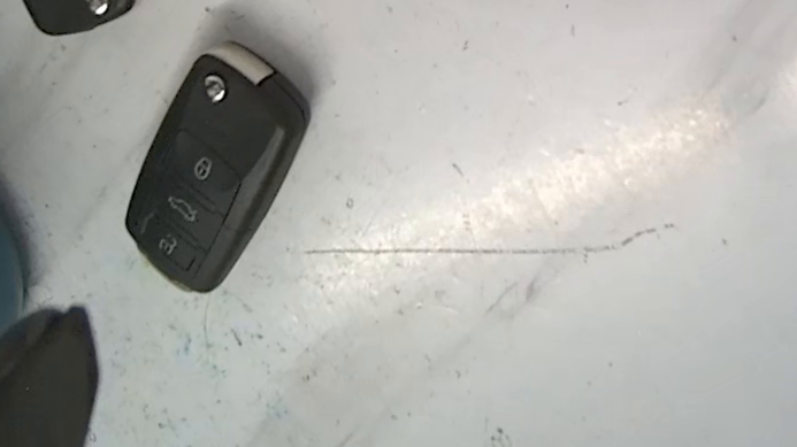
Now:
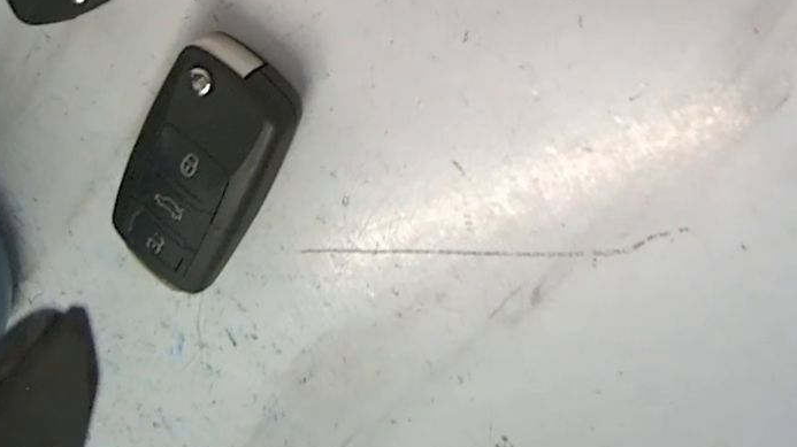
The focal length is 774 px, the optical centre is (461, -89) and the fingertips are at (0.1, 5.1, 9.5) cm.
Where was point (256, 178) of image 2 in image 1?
[266, 180]
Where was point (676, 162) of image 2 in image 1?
[662, 162]
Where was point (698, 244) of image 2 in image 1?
[682, 239]
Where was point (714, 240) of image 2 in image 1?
[697, 236]
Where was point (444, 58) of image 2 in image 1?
[445, 65]
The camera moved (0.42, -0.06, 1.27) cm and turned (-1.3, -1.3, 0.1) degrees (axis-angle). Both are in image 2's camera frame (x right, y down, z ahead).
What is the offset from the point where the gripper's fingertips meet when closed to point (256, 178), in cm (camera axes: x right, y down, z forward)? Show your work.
Match in image 1: (266, 180)
Lens distortion: small
Corrected for the turn = (266, 180) rotated by (1.3, 1.3, -0.1) degrees = (286, 159)
Shift in x = 286 − 256 = 30 px
Pixels from centre = 286 − 461 = -175 px
Depth = (focal length × move right − pixels from centre × move ahead) ÷ shift = (774 × 0.42 − (-175) × 1.27) ÷ 30 = (325.08 − (-222.25)) ÷ 30 = 547.33 ÷ 30 = 18.2 cm
Right of the camera ≈ -4.8 cm
Down from the camera ≈ 5.8 cm
Offset = (right, down, depth) − fingertips = (-4.8, 5.8, 18.2) − (0.1, 5.1, 9.5) = (-4.9, 0.7, 8.7) cm
Between the fingers? no
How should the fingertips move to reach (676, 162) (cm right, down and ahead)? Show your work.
Match in image 1: (662, 162)
Lens distortion: small, but non-square pixels can throw off triangulation
Estimated depth ≈ 17.2 cm
Right of the camera ≈ 4.8 cm
Down from the camera ≈ 5.2 cm
Offset = (right, down, depth) − fingertips = (4.8, 5.2, 17.2) − (0.1, 5.1, 9.5) = (4.7, 0.1, 7.7) cm
Between the fingers? no
